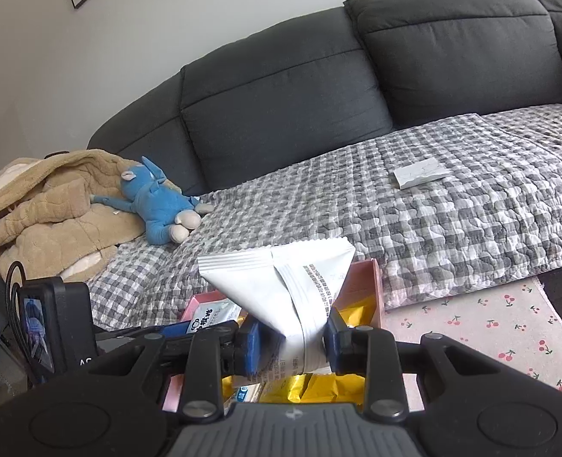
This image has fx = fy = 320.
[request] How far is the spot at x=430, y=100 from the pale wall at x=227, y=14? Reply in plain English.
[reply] 0.761 m
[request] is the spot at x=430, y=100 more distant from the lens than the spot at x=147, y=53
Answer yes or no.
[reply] no
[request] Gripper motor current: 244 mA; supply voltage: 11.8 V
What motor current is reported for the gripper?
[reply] 244 mA
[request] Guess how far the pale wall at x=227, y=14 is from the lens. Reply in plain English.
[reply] Approximately 0.943 m.
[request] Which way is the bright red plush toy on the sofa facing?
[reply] The plush toy on the sofa is blue, not bright red.
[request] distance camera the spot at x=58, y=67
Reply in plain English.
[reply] 1.130 m from the camera.
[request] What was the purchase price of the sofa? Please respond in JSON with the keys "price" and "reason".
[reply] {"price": null, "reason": "The purchase price cannot be determined from a photo."}
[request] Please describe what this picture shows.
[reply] A black gripper holds a white packet above a box containing yellow packets, in front of a dark sofa with a checked cover, on which a plush toy and a tan blanket rest.
